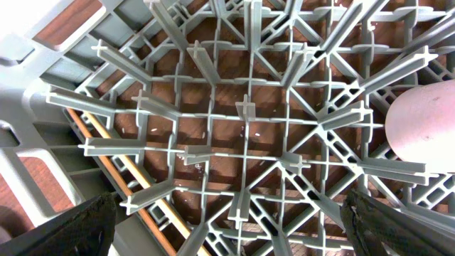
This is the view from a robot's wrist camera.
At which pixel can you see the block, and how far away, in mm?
I don't see any block in this image.
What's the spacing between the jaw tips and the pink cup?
About 168 mm
